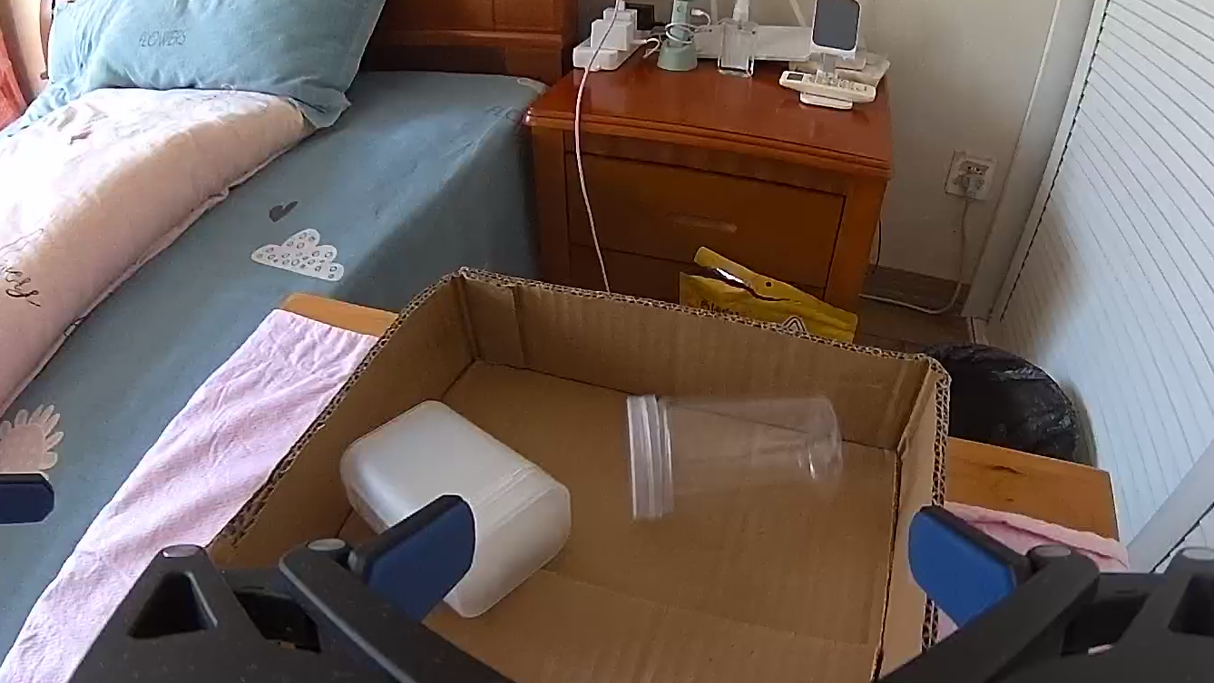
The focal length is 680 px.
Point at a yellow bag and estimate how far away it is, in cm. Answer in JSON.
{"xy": [749, 295], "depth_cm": 88.3}
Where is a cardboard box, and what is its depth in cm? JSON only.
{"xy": [749, 593], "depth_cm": 27.1}
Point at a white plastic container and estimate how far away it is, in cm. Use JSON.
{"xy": [426, 454], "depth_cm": 25.9}
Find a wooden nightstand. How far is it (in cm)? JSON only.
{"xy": [694, 160], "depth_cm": 82.9}
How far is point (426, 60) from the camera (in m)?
0.988
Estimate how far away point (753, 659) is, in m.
0.246
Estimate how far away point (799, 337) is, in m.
0.307
